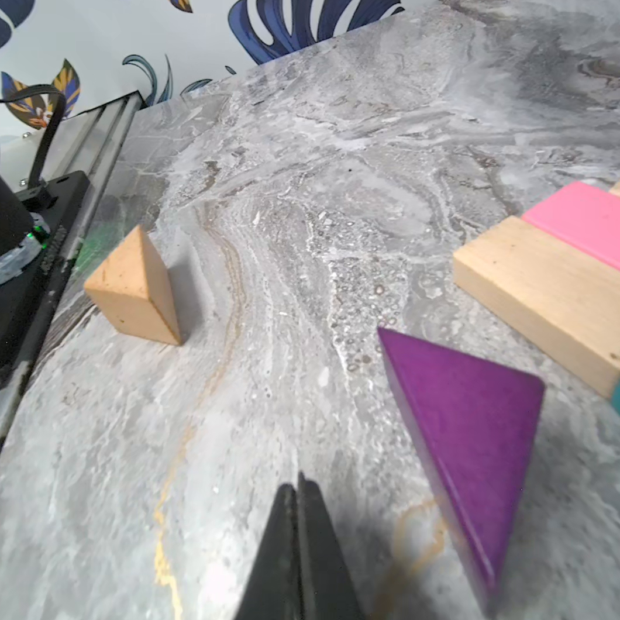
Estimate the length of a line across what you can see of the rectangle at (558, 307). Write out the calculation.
Real size ≈ 3.1 cm
Edge pixels: (533, 342), (595, 259)
Size in the image = √((595 - 533)² + (342 - 259)²) = 104 px
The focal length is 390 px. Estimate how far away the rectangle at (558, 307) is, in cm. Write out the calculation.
Depth = focal length · real size / size in the image = 390 · 3.1 / 104 = 11.6 cm
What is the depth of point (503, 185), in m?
0.18
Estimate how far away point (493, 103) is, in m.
0.23
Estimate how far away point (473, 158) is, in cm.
20.0
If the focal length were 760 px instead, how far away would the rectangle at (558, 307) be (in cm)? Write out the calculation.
Depth = focal length · real size / size in the image = 760 · 3.1 / 104 = 22.7 cm
